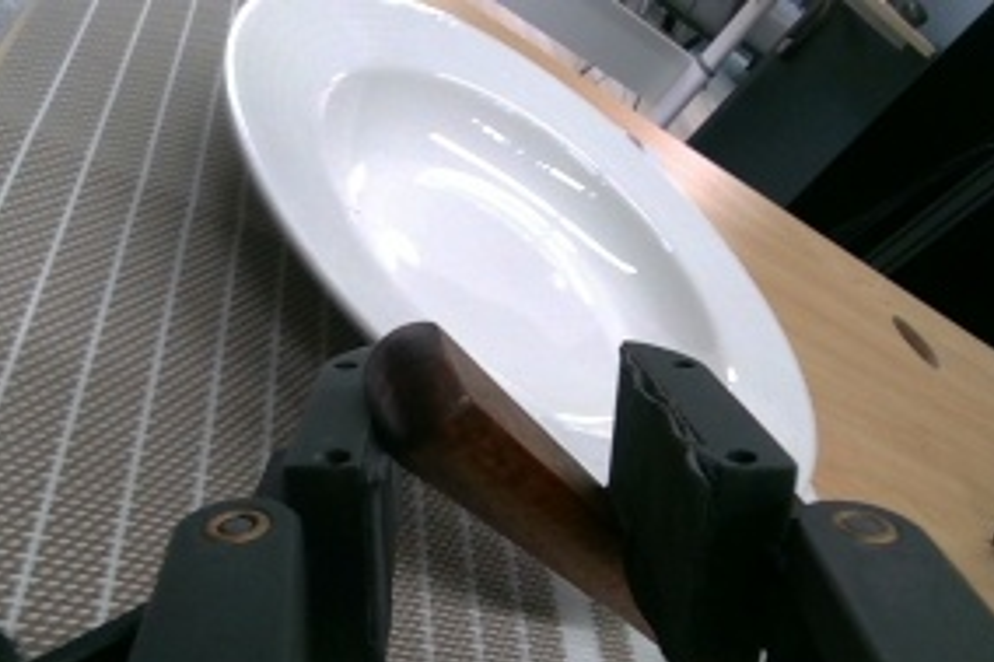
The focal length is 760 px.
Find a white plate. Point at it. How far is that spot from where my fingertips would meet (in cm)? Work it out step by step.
Where the fingertips would meet: pixel (527, 464), depth ≈ 11.2 cm
White plate: pixel (481, 215), depth ≈ 26.7 cm
Forward = object depth - fingertip depth = 26.7 - 11.2 = 15.5 cm
Right of the fingertips ≈ -0.1 cm
Down from the fingertips ≈ -7.8 cm
Total distance = √(forward² + right² + down²) = √(15.5² + (-0.1)² + (-7.8)²) = 17.4 cm
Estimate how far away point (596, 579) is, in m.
0.106
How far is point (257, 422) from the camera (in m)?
0.166
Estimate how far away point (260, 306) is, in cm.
18.8
